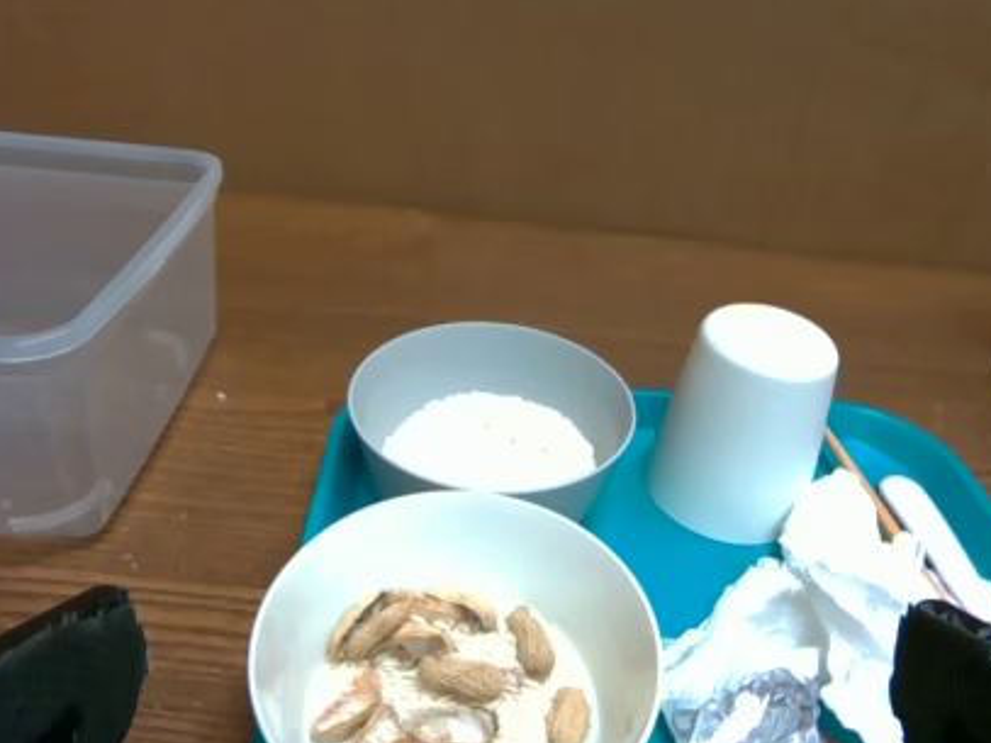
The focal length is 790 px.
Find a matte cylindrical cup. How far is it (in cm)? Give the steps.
Pixel: (731, 471)
Edges: (709, 536), (784, 310)
Apparent span = sqrt((784 - 709)^2 + (536 - 310)^2) = 238 px
Physical span ≈ 10.1 cm
Depth = focal length * physical span / apparent span = 790 * 10.1 / 238 = 33.5 cm
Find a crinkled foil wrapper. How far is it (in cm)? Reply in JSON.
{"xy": [748, 736], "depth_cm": 23.3}
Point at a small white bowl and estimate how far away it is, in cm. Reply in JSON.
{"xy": [483, 544], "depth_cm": 28.2}
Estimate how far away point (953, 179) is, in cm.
58.6
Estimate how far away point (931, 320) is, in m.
0.550
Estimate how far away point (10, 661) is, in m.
0.072
